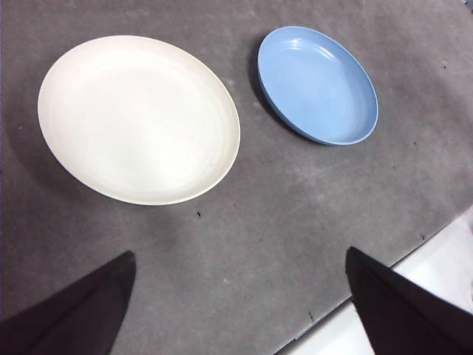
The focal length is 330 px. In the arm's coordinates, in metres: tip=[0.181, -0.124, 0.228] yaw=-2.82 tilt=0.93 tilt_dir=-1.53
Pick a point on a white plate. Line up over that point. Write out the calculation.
White plate: at (138, 119)
Where the gripper would land: (160, 324)
Gap right in the image ≈ -0.049 m
Gap up in the image ≈ 0.202 m
Image right, in the arm's axes = (cos(yaw), sin(yaw)) = (cos(-2.82), sin(-2.82)) = (-0.949, -0.316)
Image up, in the arm's axes = (-sin(yaw), cos(yaw)) = (0.316, -0.949)
Move = gap right × image right + gap up × image up = -0.049 × (-0.949, -0.316) + 0.202 × (0.316, -0.949) = (0.110, -0.176) m
Goal = tip + move = (0.181, -0.124) + (0.110, -0.176) = (0.291, -0.300) m
Length of the move = √(0.110² + (-0.176)²) = 0.208 m
Lined up before the move (within 0.02 m)? 0.208 ≥ 0.02, so no
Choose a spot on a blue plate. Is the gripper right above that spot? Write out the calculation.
Blue plate: at (318, 83)
Where the gripper would land: (160, 324)
Gap right in the image ≈ 0.194 m
Gap up in the image ≈ 0.339 m
Image right, in the arm's axes = (cos(yaw), sin(yaw)) = (cos(-2.82), sin(-2.82)) = (-0.949, -0.316)
Image up, in the arm's axes = (-sin(yaw), cos(yaw)) = (0.316, -0.949)
Move = gap right × image right + gap up × image up = 0.194 × (-0.949, -0.316) + 0.339 × (0.316, -0.949) = (-0.077, -0.383) m
Goal = tip + move = (0.181, -0.124) + (-0.077, -0.383) = (0.104, -0.507) m
Length of the move = √((-0.077)² + (-0.383)²) = 0.391 m
Lined up (within 0.02 m)? 0.391 ≥ 0.02, so no
